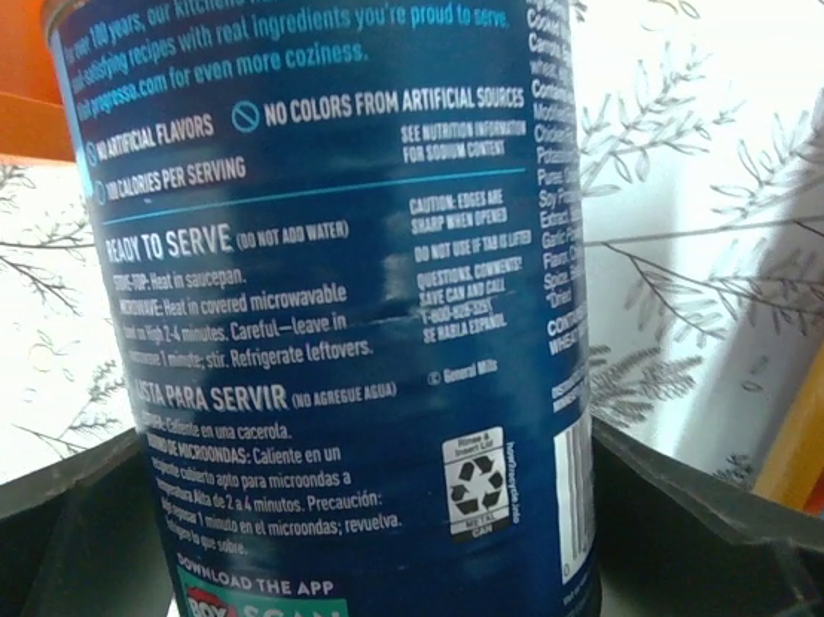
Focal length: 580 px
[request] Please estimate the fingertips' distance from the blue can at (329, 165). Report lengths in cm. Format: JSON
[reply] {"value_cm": 9.1}
